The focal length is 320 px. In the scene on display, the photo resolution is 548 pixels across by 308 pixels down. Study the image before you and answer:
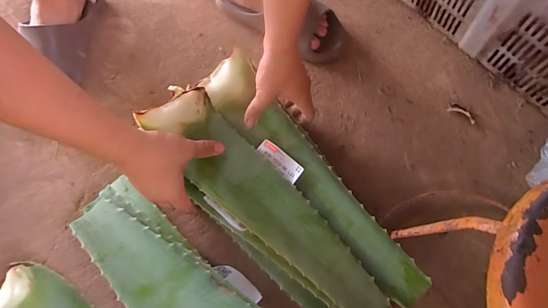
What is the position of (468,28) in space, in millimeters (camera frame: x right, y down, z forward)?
(332, -214, 519)

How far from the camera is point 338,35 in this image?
0.585 m

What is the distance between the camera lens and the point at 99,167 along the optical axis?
525mm

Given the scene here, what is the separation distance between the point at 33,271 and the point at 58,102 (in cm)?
25.1

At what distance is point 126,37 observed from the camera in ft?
2.039

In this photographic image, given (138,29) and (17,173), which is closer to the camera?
(17,173)

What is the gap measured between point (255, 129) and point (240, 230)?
5.83 inches

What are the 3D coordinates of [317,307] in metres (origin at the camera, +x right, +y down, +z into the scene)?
(0.054, 0.190, 0.393)

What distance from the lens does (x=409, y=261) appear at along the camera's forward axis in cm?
39.9

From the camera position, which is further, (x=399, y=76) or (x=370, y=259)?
(x=399, y=76)

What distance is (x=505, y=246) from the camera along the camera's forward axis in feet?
0.684

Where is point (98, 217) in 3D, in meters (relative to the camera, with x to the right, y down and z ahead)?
(-0.224, 0.081, 0.421)

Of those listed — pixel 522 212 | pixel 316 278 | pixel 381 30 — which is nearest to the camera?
pixel 522 212

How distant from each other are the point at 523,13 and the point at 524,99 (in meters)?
0.171

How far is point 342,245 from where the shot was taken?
1.331 ft

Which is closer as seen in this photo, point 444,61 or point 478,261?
point 478,261

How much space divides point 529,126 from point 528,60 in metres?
0.118

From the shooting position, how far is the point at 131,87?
22.92 inches

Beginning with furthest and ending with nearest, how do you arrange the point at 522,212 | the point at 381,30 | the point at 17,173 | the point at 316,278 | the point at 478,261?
the point at 381,30 > the point at 17,173 > the point at 478,261 > the point at 316,278 > the point at 522,212

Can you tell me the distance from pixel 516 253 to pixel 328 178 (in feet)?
0.850

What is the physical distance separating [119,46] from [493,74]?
694 millimetres

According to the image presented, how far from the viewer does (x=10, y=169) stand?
53.4 centimetres

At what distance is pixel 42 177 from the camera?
0.524 metres
